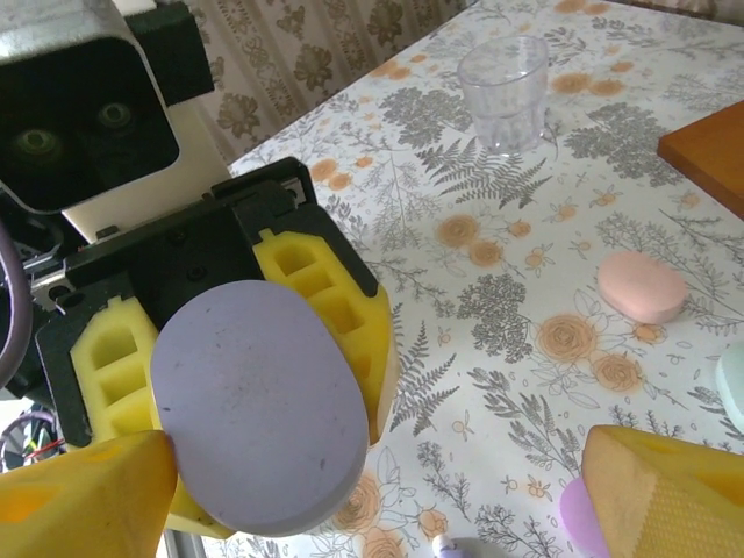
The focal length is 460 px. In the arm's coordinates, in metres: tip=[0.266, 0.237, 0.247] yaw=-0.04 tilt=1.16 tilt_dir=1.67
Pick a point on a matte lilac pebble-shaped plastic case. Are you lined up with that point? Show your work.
Matte lilac pebble-shaped plastic case: at (260, 408)
Going straight down, the gripper lands at: (381, 451)
Offset right in the image: about -0.022 m
Offset up in the image: about 0.008 m
Image right, in the arm's axes = (cos(yaw), sin(yaw)) = (cos(-0.04), sin(-0.04)) = (0.999, -0.040)
Image up, in the arm's axes = (-sin(yaw), cos(yaw)) = (0.040, 0.999)
Move = offset right * image right + offset up * image up = -0.022 * (0.999, -0.040) + 0.008 * (0.040, 0.999) = (-0.022, 0.009) m
Target = tip + move = (0.266, 0.237) + (-0.022, 0.009) = (0.244, 0.246) m
Length of the move = sqrt((-0.022)^2 + 0.009^2) = 0.024 m
Lined up (within 0.02 m)? 0.024 >= 0.02, so no
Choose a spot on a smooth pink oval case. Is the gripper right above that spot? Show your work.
Smooth pink oval case: at (642, 287)
Going straight down, the gripper lands at: (381, 451)
Offset right in the image: about 0.133 m
Offset up in the image: about 0.163 m
Image right, in the arm's axes = (cos(yaw), sin(yaw)) = (cos(-0.04), sin(-0.04)) = (0.999, -0.040)
Image up, in the arm's axes = (-sin(yaw), cos(yaw)) = (0.040, 0.999)
Move = offset right * image right + offset up * image up = 0.133 * (0.999, -0.040) + 0.163 * (0.040, 0.999) = (0.139, 0.158) m
Target = tip + move = (0.266, 0.237) + (0.139, 0.158) = (0.405, 0.395) m
Length of the move = sqrt(0.139^2 + 0.158^2) = 0.210 m
Lined up (within 0.02 m)? 0.210 >= 0.02, so no
